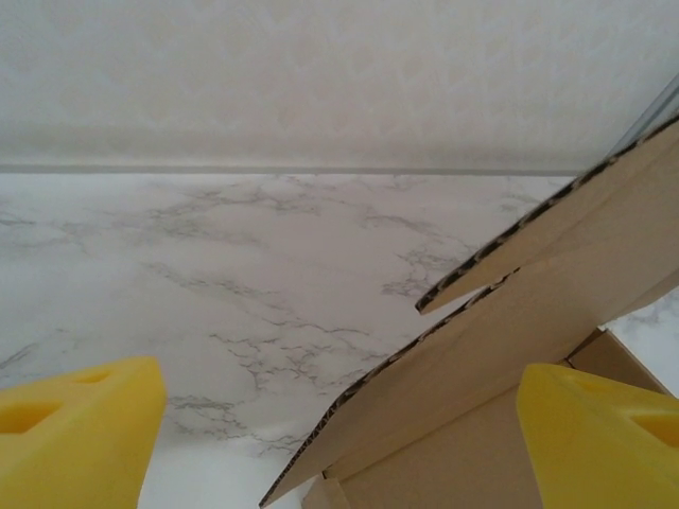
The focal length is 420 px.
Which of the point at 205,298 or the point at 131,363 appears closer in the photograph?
the point at 131,363

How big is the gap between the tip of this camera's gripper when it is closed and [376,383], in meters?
0.009

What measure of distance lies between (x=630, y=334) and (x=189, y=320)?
1.454 feet

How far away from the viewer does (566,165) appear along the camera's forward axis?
2.344 ft

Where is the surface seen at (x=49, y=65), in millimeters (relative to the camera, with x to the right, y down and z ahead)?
(-225, -146, 320)

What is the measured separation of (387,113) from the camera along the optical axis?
483 mm

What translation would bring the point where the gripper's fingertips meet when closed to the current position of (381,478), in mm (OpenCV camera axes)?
(26, 113, 166)

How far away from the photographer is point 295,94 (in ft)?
1.38

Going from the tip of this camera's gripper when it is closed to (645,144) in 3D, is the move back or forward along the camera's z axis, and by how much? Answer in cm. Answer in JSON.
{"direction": "back", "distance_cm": 3.7}

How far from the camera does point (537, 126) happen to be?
0.61 meters

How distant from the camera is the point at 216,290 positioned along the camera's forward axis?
323 millimetres

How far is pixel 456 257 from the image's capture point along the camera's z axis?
0.44m

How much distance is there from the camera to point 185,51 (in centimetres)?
34.9

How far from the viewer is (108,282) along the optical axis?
0.30m

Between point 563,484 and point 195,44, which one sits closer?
point 563,484

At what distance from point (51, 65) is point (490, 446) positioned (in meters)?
0.44

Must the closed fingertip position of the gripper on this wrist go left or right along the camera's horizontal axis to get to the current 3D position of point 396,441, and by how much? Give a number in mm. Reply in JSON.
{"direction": "right", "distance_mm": 37}

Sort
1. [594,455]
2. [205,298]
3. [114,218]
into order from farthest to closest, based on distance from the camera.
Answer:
[114,218] → [205,298] → [594,455]

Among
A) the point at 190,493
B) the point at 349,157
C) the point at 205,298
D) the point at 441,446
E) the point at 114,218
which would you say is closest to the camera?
the point at 190,493

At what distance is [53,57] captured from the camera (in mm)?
318

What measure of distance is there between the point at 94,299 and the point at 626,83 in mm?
733

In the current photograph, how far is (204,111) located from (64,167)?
0.13 meters

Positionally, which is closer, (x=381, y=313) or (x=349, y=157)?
(x=381, y=313)

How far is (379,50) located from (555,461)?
0.41m

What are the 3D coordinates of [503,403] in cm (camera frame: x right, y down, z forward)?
(13.2, 12.0, 32.9)

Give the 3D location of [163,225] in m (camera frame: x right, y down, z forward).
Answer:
(-0.148, -0.023, 0.352)

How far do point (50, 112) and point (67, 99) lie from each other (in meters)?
0.02
